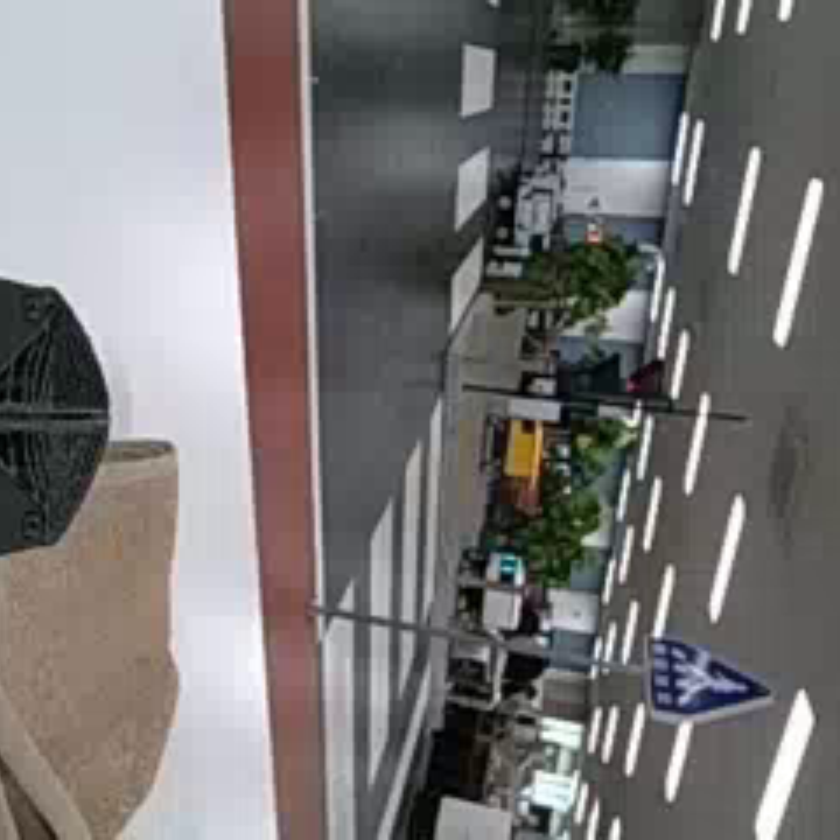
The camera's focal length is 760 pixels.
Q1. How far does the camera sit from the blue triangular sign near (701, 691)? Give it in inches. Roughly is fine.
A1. 122 in

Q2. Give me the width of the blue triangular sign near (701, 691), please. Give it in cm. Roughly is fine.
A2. 47 cm

